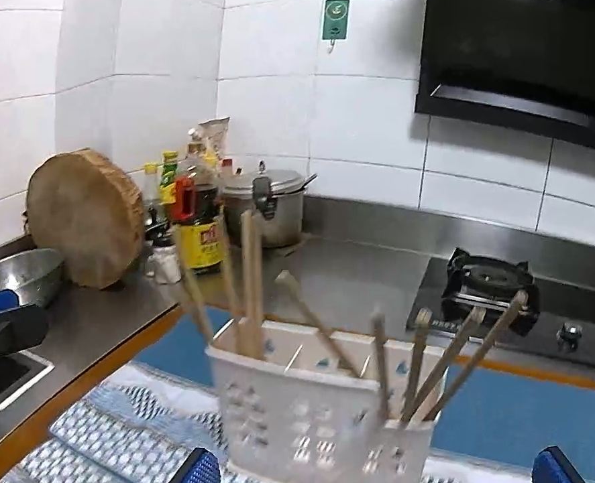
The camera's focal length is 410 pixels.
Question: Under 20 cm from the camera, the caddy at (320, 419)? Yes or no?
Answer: No

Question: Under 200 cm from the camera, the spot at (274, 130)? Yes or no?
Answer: Yes

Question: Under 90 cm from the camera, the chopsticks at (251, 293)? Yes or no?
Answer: Yes

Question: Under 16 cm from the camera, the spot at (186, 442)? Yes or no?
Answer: No

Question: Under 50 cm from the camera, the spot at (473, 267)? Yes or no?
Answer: No

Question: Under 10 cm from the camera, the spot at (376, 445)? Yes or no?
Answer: No

